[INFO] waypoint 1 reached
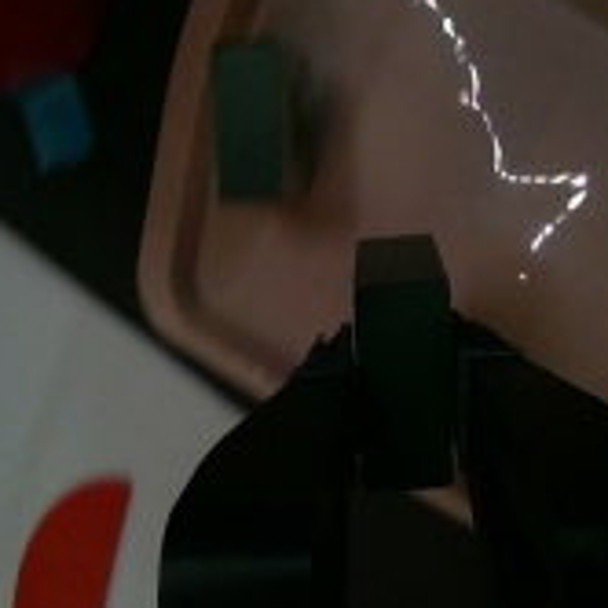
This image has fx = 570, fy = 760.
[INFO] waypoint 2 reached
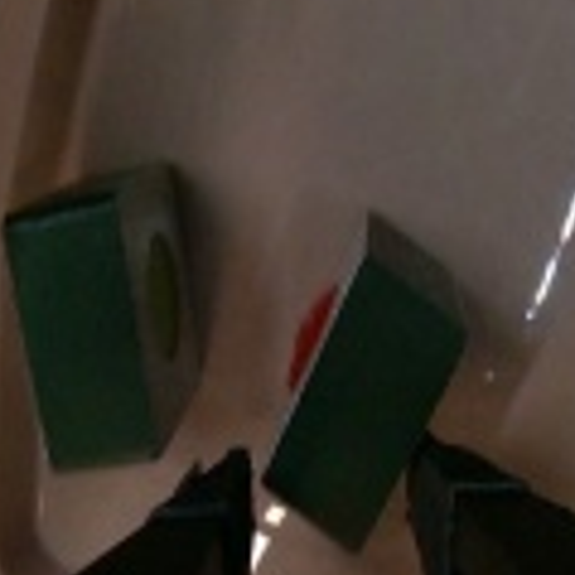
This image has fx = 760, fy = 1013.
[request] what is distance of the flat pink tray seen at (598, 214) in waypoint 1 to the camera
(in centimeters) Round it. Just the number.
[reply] 19
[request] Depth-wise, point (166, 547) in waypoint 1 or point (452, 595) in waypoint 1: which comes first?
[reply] point (166, 547) in waypoint 1
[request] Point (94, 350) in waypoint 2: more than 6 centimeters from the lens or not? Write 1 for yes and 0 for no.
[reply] 1
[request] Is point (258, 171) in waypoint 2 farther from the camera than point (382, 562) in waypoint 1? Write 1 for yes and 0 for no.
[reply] 0
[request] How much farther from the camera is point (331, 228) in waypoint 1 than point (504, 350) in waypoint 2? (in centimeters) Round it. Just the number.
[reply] 4
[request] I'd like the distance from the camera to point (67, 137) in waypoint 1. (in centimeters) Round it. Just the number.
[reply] 23
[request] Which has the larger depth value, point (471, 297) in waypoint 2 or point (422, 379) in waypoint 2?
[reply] point (471, 297) in waypoint 2
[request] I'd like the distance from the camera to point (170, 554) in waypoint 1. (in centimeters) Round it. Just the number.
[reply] 7
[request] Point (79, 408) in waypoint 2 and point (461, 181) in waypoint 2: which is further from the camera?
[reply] point (461, 181) in waypoint 2
